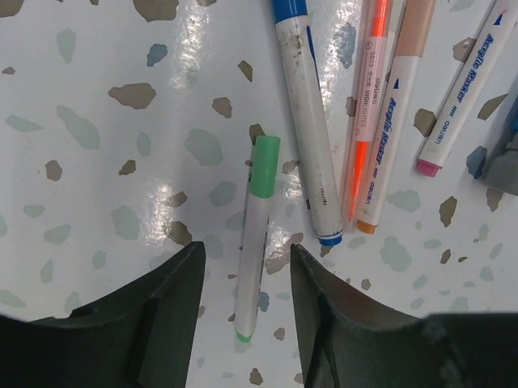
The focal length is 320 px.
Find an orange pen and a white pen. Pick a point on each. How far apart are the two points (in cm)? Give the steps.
Orange pen: at (375, 48), depth ≈ 14.6 cm
White pen: at (503, 19), depth ≈ 14.9 cm
Difference across the image ≈ 6.4 cm
Depth difference = 14.9 − 14.6 = 0.3 cm
Straight-line distance = √(difference across the image² + depth difference²) = √(6.4² + 0.3²) = 6.4 cm
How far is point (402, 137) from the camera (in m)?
0.17
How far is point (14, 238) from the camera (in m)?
0.16
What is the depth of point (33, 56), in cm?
13.8
